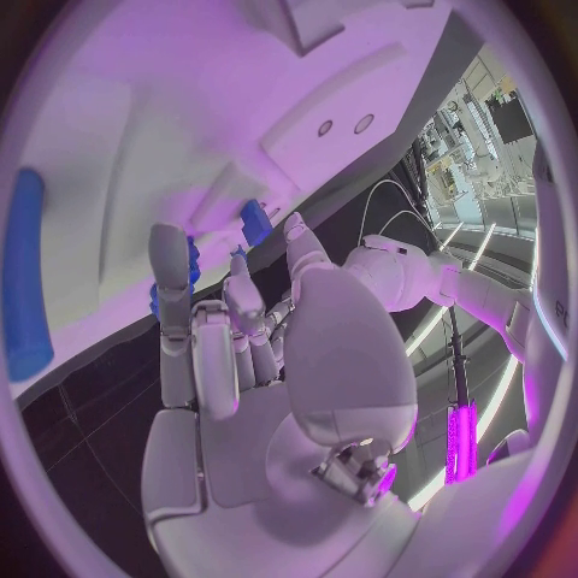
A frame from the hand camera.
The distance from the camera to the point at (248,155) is 3.4in.
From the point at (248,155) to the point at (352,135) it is 3.8in.
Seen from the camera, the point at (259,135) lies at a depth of 3.0in.
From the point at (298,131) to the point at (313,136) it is 0.7in.
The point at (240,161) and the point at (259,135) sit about 0.7in from each other.
